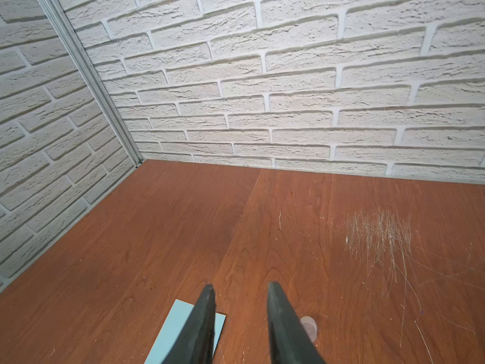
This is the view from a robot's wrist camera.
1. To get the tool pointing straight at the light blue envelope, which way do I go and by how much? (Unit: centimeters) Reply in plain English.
Needs 11 centimetres to the left and 29 centimetres down to point at the light blue envelope.
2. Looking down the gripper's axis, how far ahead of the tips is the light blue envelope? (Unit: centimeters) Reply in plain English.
17 centimetres or so.
